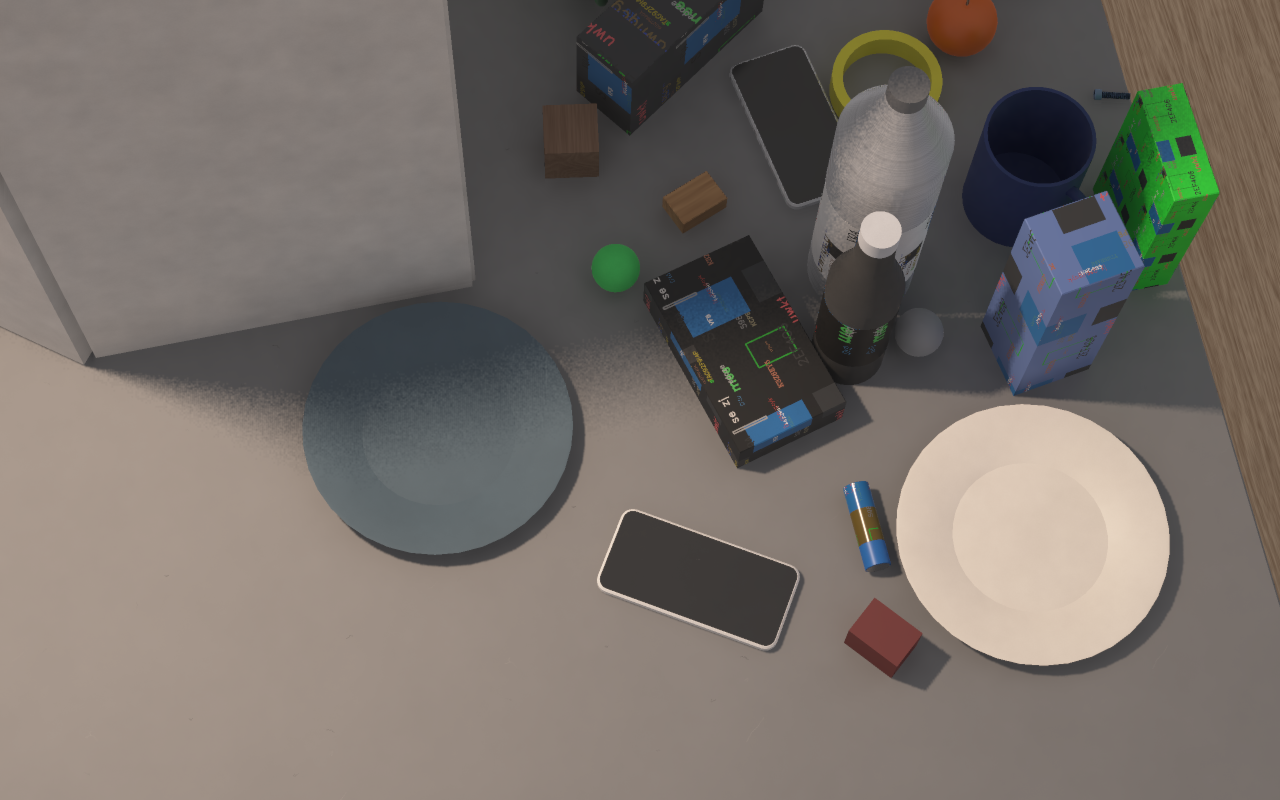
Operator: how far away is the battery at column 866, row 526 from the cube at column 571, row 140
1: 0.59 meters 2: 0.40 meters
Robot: 2
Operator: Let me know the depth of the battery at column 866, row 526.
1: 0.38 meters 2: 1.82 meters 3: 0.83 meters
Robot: 2
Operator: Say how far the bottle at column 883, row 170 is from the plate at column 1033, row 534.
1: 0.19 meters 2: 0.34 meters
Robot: 2
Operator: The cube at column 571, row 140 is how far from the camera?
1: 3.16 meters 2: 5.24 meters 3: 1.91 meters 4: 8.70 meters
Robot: 3
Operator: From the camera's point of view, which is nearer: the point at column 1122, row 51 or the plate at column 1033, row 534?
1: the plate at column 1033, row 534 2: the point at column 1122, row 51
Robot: 1
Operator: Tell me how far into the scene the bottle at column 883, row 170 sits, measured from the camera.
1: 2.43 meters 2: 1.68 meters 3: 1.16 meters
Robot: 2
